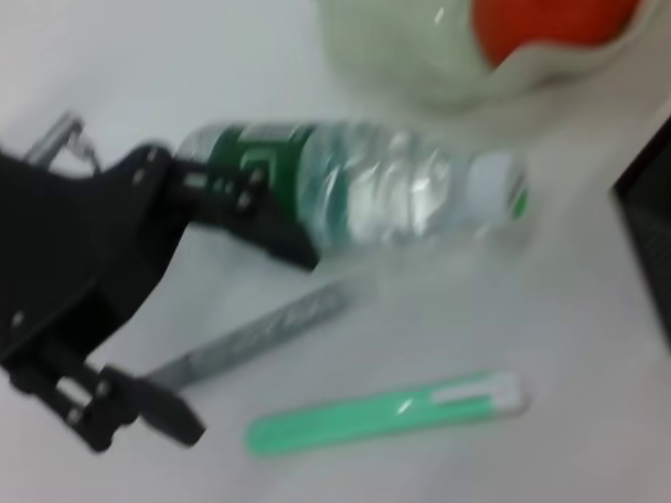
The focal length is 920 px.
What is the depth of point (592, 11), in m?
0.422
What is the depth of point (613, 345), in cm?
36.9
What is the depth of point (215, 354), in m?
0.439
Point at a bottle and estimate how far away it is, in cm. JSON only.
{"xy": [363, 183], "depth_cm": 41.1}
